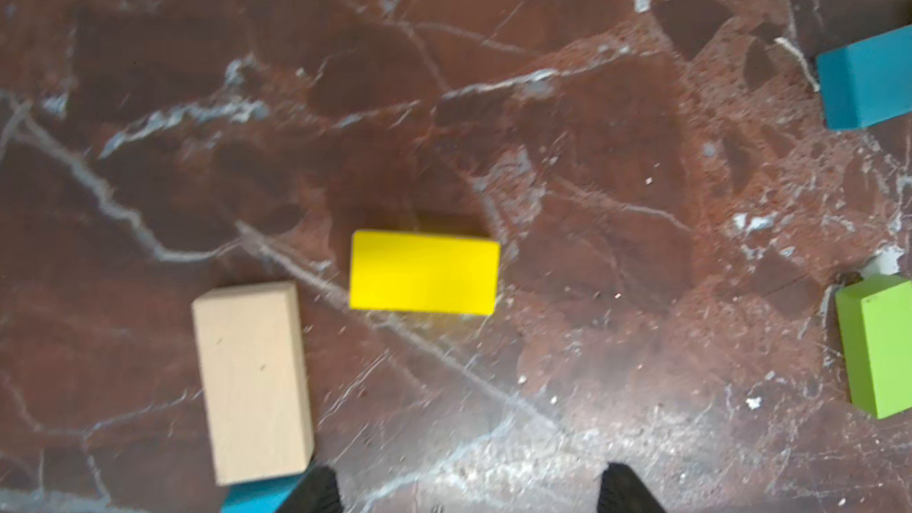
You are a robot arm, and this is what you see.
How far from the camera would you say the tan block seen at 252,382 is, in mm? 151 mm
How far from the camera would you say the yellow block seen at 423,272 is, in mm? 157 mm
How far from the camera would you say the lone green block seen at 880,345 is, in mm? 186 mm
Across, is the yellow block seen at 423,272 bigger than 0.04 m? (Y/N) N
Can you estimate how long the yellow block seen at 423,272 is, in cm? 5.0 cm
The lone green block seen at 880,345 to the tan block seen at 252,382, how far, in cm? 24.0 cm
